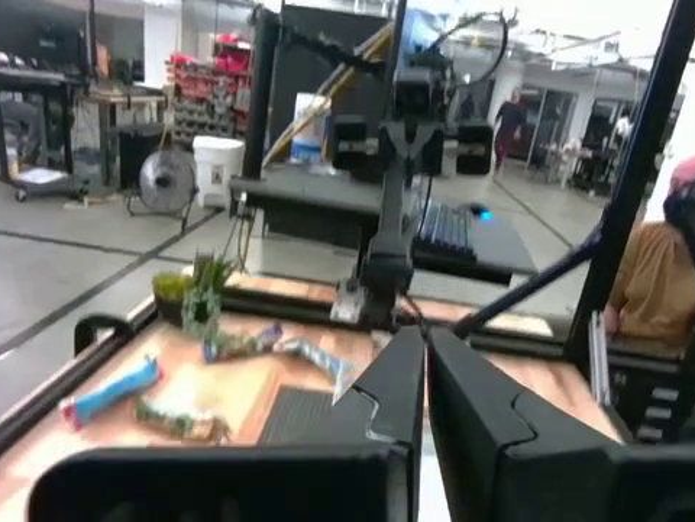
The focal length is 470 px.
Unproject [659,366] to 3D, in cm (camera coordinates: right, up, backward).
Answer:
(54.8, -18.4, -77.6)

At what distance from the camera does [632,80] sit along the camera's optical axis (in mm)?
3866

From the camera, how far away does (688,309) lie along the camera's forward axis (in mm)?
1229

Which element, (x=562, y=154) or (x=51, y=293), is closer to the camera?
(x=51, y=293)

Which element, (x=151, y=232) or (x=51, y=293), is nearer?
(x=51, y=293)

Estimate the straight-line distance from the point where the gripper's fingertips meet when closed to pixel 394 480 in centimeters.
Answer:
7.5

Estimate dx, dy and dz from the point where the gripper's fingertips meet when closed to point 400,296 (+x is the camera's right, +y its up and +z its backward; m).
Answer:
(0.078, -0.044, -0.734)

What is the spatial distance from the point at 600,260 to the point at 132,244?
2.955 m

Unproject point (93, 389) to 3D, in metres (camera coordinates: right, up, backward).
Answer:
(-0.318, -0.161, -0.609)

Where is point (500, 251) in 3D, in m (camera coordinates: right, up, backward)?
(0.382, 0.023, -1.145)

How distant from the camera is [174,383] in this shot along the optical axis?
0.639 m

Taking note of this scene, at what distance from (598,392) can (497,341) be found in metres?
0.182

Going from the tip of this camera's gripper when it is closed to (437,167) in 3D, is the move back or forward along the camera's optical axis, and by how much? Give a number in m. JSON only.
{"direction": "forward", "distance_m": 0.419}

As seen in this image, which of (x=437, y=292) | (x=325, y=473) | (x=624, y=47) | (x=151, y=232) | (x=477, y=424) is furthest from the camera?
(x=624, y=47)

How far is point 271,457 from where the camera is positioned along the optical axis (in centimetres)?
3.5

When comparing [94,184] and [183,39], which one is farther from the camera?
[183,39]

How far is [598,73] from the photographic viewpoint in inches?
154.90

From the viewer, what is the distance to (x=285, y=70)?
1403 mm

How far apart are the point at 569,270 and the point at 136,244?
2.910 m

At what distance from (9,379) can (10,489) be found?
1.664 metres

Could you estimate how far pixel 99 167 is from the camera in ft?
12.235

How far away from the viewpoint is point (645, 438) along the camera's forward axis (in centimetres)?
80.9

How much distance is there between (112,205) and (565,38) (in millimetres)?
3966

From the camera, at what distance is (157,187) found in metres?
3.535

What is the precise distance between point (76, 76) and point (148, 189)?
998mm

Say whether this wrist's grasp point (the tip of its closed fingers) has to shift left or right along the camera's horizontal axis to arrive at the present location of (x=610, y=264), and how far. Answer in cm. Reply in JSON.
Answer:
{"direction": "right", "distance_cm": 41.3}

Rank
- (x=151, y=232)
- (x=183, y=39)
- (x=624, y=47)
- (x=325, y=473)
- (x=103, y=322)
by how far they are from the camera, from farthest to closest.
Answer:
(x=183, y=39)
(x=624, y=47)
(x=151, y=232)
(x=103, y=322)
(x=325, y=473)
